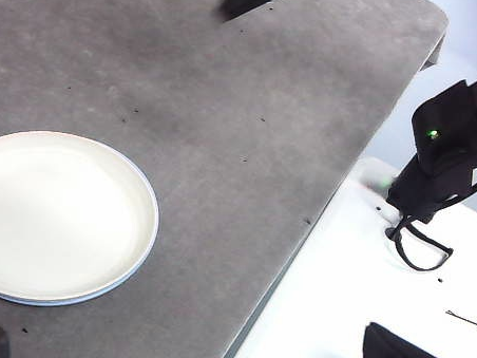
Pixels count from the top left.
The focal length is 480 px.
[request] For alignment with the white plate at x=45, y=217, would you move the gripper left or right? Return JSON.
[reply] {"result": "left"}
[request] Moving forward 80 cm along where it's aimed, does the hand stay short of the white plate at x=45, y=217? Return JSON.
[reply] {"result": false}
